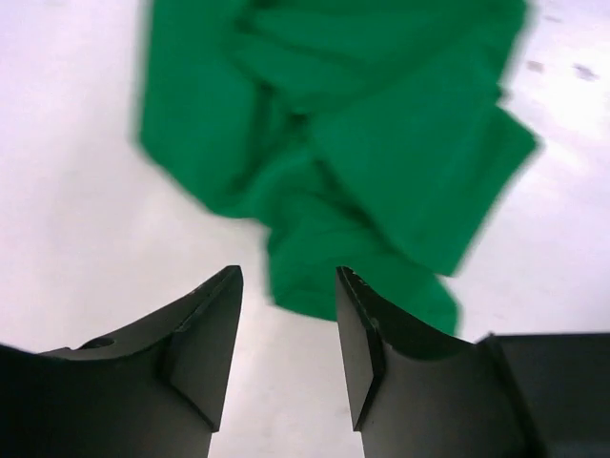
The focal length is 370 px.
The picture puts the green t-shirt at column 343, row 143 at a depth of 229 mm.
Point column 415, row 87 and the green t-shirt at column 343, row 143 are 53 mm apart.
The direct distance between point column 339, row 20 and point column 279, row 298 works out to 183 mm.
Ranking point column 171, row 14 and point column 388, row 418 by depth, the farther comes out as point column 171, row 14.
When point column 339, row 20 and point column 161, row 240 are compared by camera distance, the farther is point column 161, row 240.
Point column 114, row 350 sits 68 mm from the camera.
